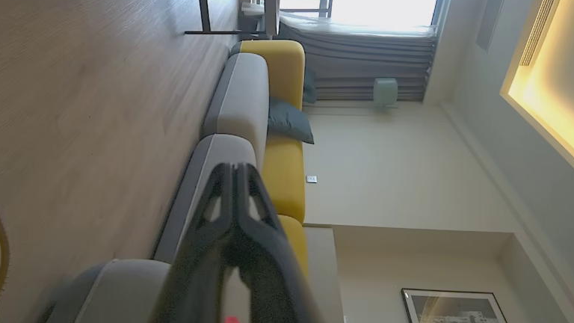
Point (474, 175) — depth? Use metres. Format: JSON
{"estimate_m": 3.3}

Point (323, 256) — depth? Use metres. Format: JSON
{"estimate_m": 2.5}

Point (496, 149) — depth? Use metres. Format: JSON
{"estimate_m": 3.3}

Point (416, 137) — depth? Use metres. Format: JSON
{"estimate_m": 3.7}

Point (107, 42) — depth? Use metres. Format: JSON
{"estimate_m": 0.9}

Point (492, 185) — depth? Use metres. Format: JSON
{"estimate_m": 3.2}

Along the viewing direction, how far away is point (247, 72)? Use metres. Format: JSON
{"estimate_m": 2.6}

